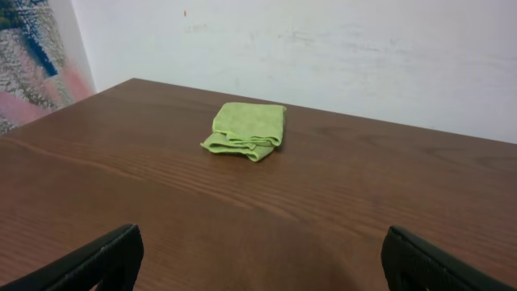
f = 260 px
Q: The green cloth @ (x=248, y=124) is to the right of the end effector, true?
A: No
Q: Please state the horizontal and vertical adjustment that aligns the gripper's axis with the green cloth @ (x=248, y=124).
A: Left by 2.1 cm / down by 9.2 cm
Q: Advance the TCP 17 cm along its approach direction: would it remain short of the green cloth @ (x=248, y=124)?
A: Yes
